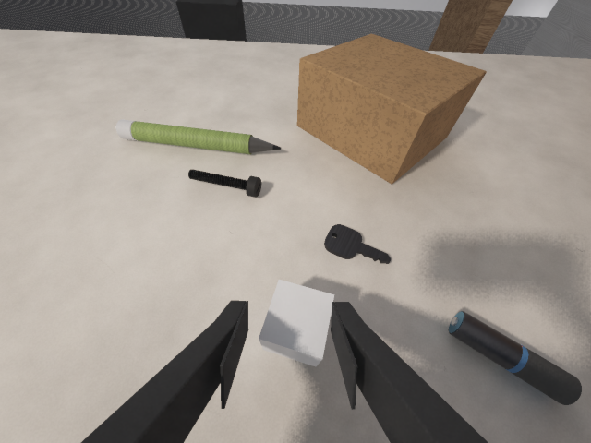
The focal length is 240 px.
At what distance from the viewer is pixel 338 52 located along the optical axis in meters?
0.21

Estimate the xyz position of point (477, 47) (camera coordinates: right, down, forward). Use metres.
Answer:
(1.034, -0.987, 1.365)

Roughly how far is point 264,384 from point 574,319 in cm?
17.7

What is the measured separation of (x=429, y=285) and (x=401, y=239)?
34mm

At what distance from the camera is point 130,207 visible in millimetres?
177

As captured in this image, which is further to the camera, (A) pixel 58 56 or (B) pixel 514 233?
(A) pixel 58 56

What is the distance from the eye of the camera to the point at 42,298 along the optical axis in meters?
0.14

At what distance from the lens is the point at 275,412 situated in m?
0.11

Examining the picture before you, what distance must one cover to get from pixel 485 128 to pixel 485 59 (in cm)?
21.3

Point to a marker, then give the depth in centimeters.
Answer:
(192, 137), 20.7 centimeters

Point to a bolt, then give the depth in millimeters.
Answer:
[249,185], 175 millimeters

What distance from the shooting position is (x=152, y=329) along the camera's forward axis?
128 millimetres

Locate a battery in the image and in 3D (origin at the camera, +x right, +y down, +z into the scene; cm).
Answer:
(516, 359), at (10.3, 6.5, 11.3)

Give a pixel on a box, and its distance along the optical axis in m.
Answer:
(382, 101), 0.166 m

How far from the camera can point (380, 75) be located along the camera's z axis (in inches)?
7.16

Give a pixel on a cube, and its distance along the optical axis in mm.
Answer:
(297, 323), 105 mm

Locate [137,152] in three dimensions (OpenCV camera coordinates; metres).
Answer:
(-0.140, -0.061, 0.214)

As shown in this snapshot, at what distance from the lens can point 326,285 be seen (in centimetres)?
14.5

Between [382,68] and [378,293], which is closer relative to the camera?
[378,293]

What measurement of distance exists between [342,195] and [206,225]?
0.342 feet

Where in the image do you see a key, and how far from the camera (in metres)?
[351, 245], 0.158 metres

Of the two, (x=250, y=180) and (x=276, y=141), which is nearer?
(x=250, y=180)

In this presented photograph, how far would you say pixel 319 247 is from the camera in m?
0.16
